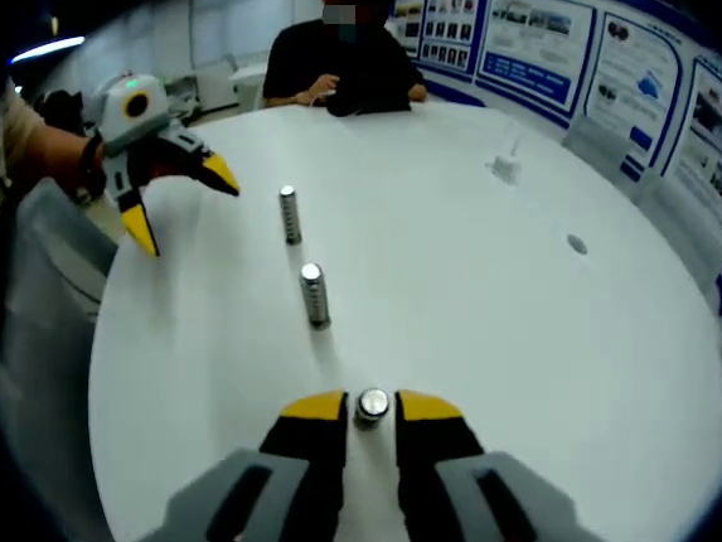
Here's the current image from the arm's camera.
Question: Is the camera closer to pixel (310, 313) than to pixel (342, 236)? Answer in JSON.
Answer: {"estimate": true}

Question: please estimate depth for pixel (444, 468)
I need it in centimetres. Round it. Answer in JSON.
Answer: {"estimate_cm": 5}

Question: Which lies at a shorter distance from the camera: pixel (447, 374) or pixel (328, 270)? Answer in JSON.
Answer: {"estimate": "pixel (447, 374)"}

Question: Quick one: depth of pixel (174, 335)? I need it in centimetres. Round it. Answer in JSON.
Answer: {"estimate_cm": 17}

Question: What distance separates pixel (541, 356) from pixel (328, 270)? I need it in centimetres. Round it. Answer in JSON.
Answer: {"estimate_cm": 20}

Question: What's the distance to pixel (541, 356) from the camera position? I need it in centimetres. Round it. Answer in JSON.
Answer: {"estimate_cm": 18}

